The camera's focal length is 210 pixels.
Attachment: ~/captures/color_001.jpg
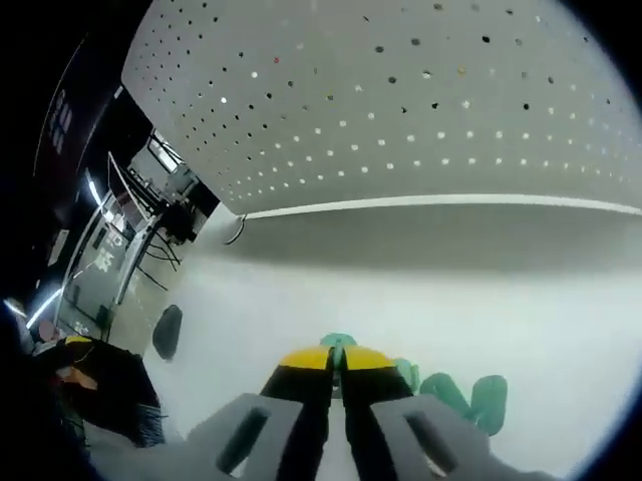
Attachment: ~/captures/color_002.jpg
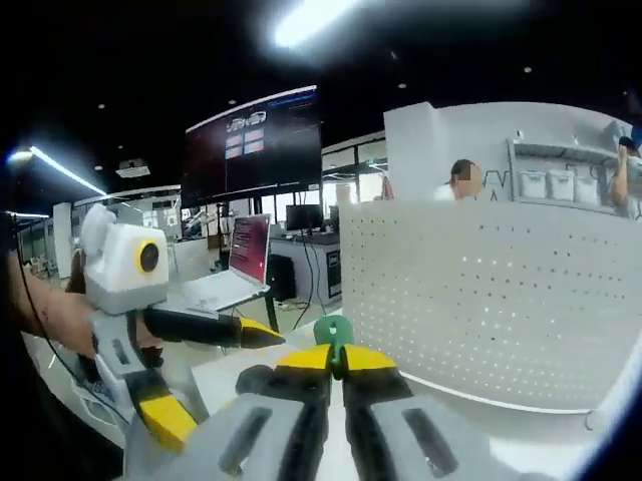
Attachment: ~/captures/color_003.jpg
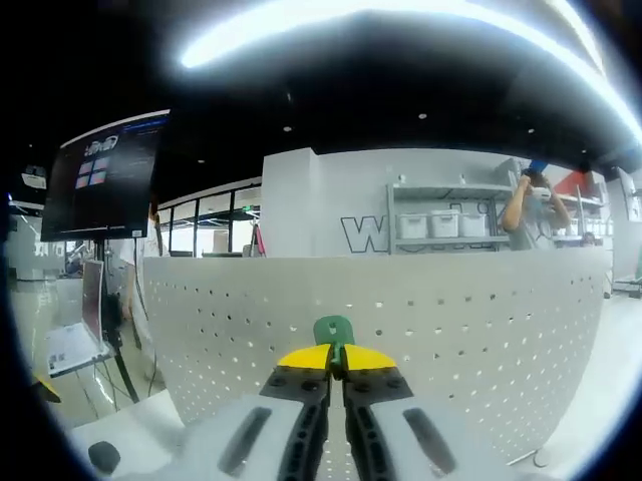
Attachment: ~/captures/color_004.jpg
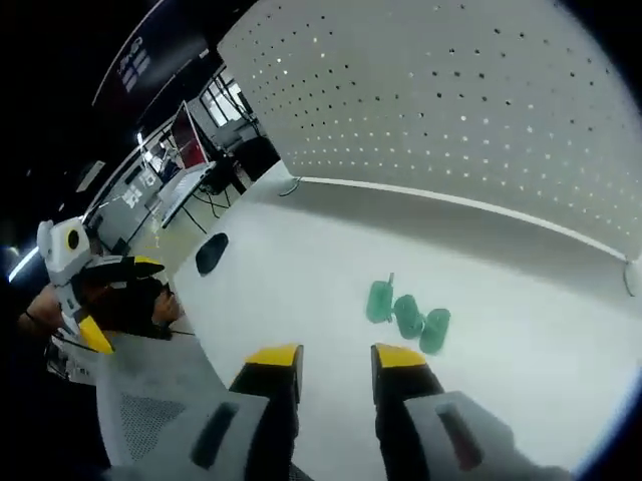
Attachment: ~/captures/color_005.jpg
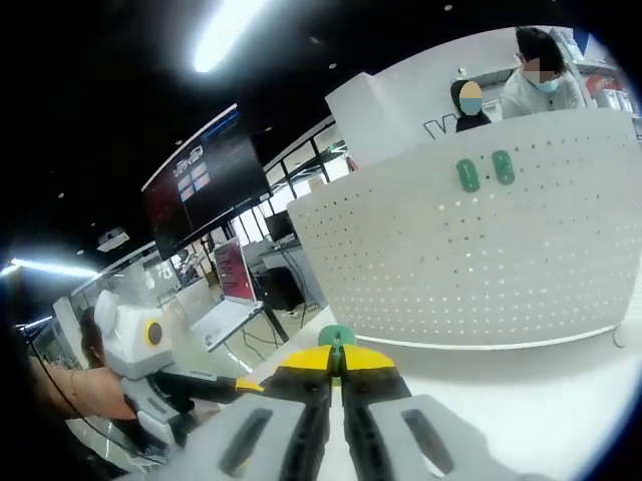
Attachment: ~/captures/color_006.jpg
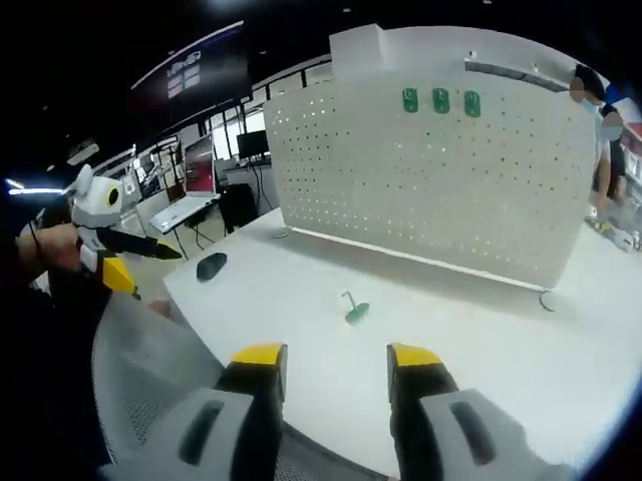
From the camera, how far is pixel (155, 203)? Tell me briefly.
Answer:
Depth: 3087 millimetres.
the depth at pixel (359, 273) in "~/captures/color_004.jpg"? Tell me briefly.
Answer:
Its depth is about 252 millimetres.
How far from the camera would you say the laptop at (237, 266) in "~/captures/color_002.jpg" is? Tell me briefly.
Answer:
815 millimetres or so.
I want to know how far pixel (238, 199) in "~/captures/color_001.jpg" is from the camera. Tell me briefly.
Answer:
About 308 millimetres.
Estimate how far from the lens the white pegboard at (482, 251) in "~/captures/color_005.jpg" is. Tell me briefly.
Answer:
Depth: 249 millimetres.
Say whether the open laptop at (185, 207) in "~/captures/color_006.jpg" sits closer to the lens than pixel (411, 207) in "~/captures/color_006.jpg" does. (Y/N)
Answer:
N
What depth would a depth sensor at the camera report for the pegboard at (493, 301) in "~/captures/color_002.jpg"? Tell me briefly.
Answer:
Roughly 254 millimetres.
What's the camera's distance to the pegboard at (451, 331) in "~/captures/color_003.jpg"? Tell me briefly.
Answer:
Around 150 millimetres.
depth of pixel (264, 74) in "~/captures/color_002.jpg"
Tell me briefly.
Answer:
1694 millimetres or so.
